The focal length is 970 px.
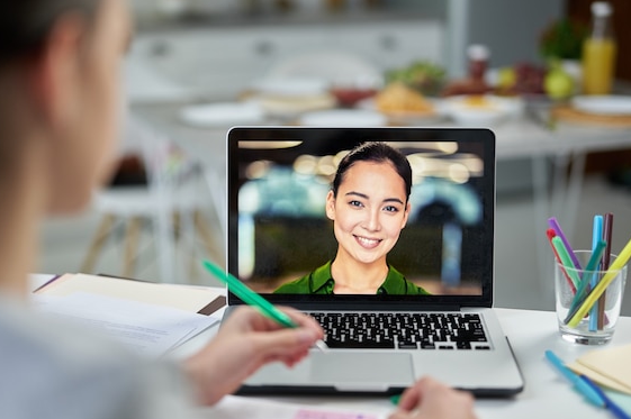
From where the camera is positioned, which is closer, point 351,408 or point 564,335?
point 351,408

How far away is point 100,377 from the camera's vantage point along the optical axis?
0.48m

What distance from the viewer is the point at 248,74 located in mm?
4512

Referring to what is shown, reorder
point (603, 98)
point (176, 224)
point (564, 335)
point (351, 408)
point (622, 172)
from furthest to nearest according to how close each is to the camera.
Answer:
point (622, 172)
point (176, 224)
point (603, 98)
point (564, 335)
point (351, 408)

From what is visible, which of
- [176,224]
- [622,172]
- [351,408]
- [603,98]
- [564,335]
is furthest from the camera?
[622,172]

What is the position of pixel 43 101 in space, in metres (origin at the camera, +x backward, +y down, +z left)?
(-0.52, -0.06, 0.15)

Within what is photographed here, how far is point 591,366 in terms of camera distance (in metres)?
1.13

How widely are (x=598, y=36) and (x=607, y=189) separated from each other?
188cm

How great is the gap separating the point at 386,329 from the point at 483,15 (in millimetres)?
3577

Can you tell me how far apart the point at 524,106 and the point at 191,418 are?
244 centimetres

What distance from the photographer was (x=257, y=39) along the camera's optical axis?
14.8ft

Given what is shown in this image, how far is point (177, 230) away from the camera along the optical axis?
11.7ft

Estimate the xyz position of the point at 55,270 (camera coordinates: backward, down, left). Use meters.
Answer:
(-3.54, 0.22, 0.95)

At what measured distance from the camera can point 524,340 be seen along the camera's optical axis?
124 centimetres

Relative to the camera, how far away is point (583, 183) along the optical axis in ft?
15.7

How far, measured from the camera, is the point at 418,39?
15.5 feet

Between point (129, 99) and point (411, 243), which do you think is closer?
point (411, 243)

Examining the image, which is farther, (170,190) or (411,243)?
(170,190)

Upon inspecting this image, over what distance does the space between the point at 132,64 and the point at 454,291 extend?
296 centimetres

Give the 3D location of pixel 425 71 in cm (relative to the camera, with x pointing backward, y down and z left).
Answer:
(-295, -42, -33)

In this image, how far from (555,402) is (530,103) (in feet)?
6.12

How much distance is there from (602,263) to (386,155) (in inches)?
12.1

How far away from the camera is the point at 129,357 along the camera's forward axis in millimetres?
500
